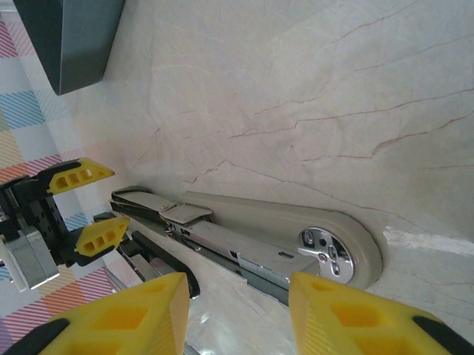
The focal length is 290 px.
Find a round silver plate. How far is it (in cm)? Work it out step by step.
Position in the image: (318, 243)
Opposite edges: (305, 229), (350, 280)
Apparent size = sqrt((350 - 305)^2 + (280 - 229)^2) = 68 px
Real size ≈ 2.7 cm
Depth = focal length * real size / apparent size = 290 * 2.7 / 68 = 11.5 cm
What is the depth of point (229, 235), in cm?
16.1
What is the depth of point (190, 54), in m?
0.165
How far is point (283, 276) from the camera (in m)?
0.114
